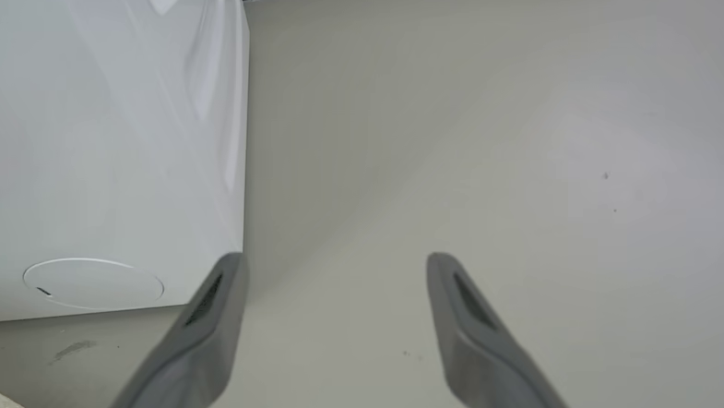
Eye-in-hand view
With pixel (92, 111) set to zero depth, pixel (689, 229) sits at 286 millimetres.
With pixel (101, 98) set to zero depth, pixel (229, 141) sits at 271 millimetres.
Seen from the camera, of pixel (649, 206) and pixel (258, 341) the further one is pixel (649, 206).
In camera coordinates, pixel (576, 291) has a depth of 482 millimetres.
